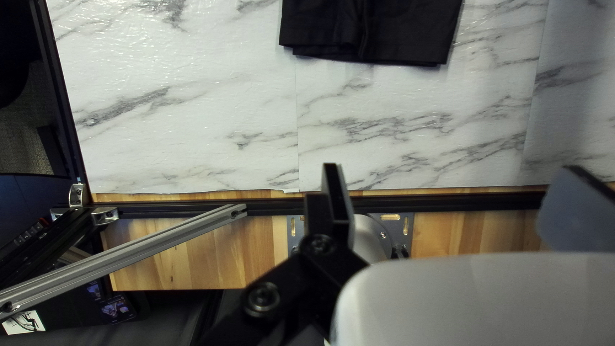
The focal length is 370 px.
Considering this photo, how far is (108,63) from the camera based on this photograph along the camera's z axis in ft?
1.551

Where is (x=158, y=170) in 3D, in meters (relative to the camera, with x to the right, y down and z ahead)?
(-0.213, -0.003, 0.524)

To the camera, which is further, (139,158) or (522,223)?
(522,223)

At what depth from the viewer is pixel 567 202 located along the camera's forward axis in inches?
5.55

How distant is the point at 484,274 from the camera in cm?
7.8

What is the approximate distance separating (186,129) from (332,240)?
440mm

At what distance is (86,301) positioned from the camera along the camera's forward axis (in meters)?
0.961

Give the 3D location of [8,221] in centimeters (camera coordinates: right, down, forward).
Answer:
(-63.2, 10.2, 75.8)

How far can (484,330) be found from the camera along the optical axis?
66 millimetres

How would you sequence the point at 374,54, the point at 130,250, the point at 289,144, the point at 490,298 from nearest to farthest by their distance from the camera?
the point at 490,298 < the point at 130,250 < the point at 374,54 < the point at 289,144

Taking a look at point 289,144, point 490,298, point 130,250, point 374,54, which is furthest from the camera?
point 289,144

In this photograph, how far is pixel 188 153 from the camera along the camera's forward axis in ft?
1.694

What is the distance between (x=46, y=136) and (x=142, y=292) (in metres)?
0.827

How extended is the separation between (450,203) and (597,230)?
434 mm

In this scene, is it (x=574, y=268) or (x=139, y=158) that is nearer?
(x=574, y=268)

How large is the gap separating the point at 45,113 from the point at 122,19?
120.0 cm

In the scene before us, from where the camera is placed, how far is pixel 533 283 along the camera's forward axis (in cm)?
7.5

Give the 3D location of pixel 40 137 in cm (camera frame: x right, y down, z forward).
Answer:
(-104.1, -13.7, 140.4)

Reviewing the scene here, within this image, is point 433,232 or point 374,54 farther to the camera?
point 433,232

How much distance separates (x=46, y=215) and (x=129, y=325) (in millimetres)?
410

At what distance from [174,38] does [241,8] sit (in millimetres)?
93

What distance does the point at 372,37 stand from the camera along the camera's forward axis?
1.511 ft

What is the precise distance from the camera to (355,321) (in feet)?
0.230
